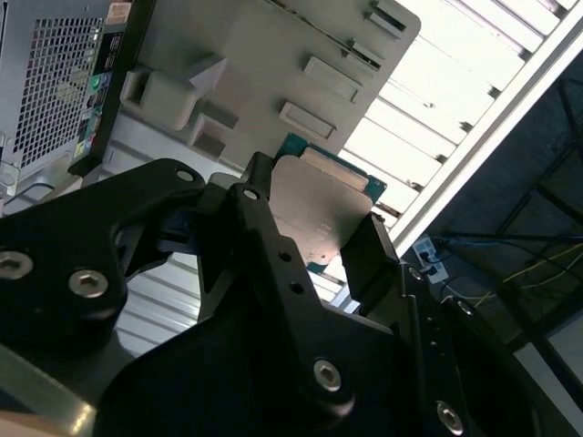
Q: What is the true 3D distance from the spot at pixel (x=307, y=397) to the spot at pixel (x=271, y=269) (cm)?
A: 2.9 cm
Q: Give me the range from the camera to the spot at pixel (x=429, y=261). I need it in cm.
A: Estimated at 139.4 cm.
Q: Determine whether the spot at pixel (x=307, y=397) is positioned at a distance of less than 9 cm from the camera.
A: yes
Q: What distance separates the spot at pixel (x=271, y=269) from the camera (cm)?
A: Depth: 7.8 cm.
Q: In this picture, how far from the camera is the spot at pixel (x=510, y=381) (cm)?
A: Looks like 8.8 cm.
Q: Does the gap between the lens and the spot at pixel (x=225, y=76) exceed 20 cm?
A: yes
